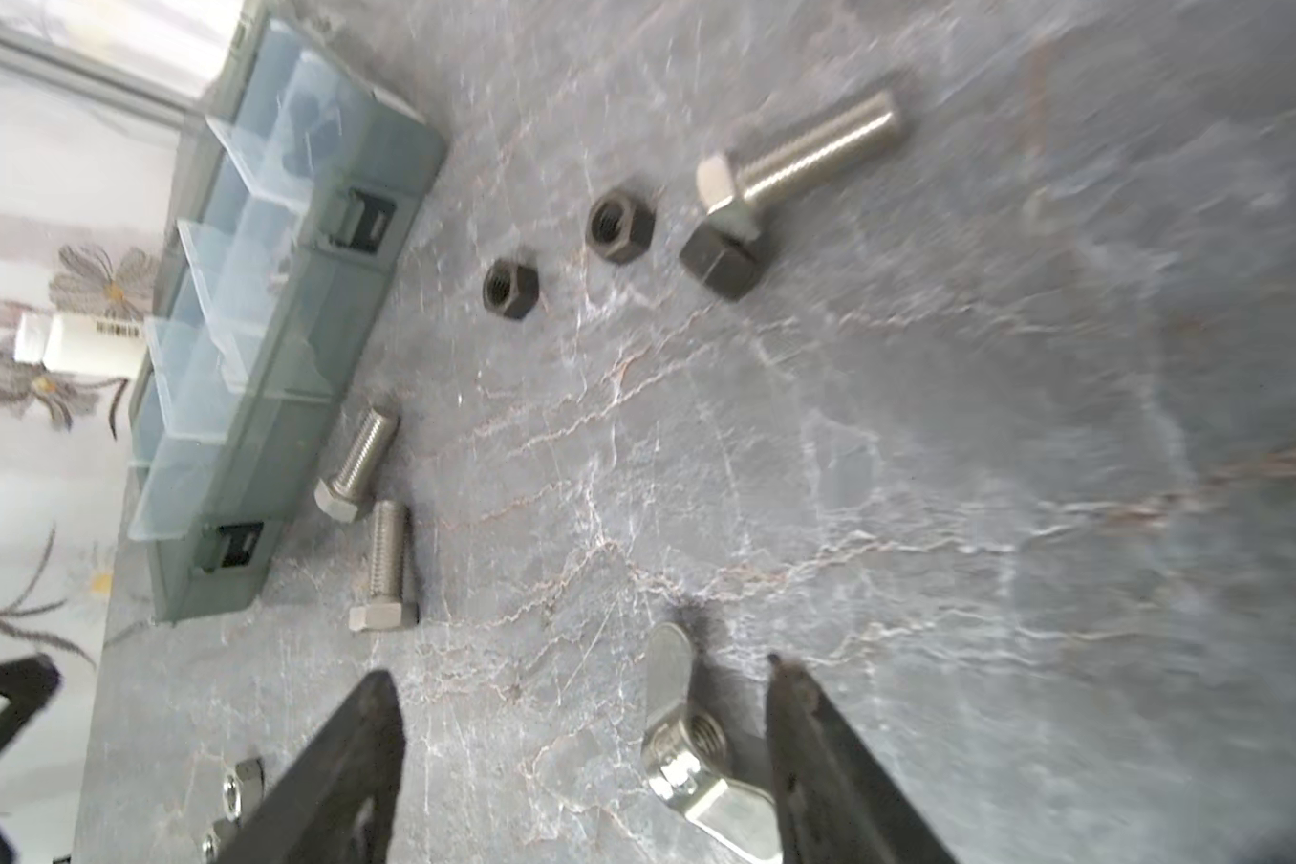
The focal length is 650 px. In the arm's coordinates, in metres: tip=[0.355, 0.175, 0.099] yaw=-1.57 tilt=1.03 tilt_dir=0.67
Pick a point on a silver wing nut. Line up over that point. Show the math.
Silver wing nut: at (695, 754)
Where the gripper would land: (842, 636)
Gap right in the image: about -0.035 m
Gap up in the image: about -0.027 m
Image right, in the arm's axes = (cos(yaw), sin(yaw)) = (cos(-1.57), sin(-1.57)) = (0.001, -1.000)
Image up, in the arm's axes = (-sin(yaw), cos(yaw)) = (1.000, 0.001)
Move = gap right * image right + gap up * image up = -0.035 * (0.001, -1.000) + (-0.027) * (1.000, 0.001) = (-0.027, 0.035) m
Target = tip + move = (0.355, 0.175) + (-0.027, 0.035) = (0.328, 0.210) m
Length of the move = sqrt((-0.027)^2 + 0.035^2) = 0.044 m
Lined up to begin with (within 0.02 m)? 0.044 >= 0.02, so no
